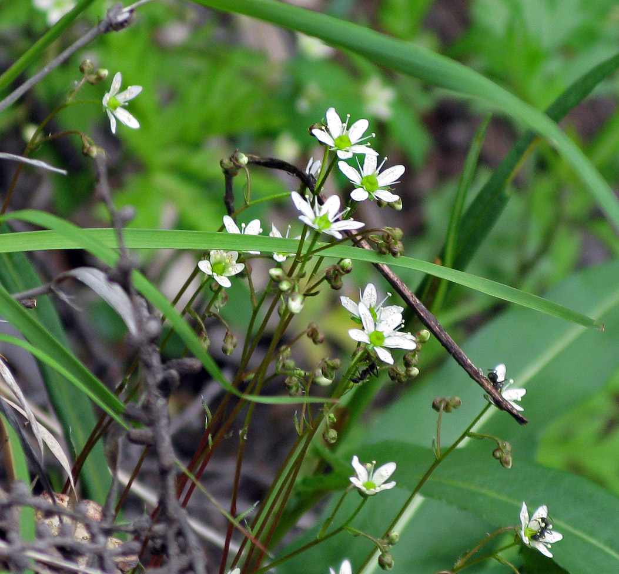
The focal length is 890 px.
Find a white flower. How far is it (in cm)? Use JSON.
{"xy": [324, 215], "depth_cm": 13.1}
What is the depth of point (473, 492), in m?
0.159
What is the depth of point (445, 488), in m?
0.159
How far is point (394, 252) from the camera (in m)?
0.139
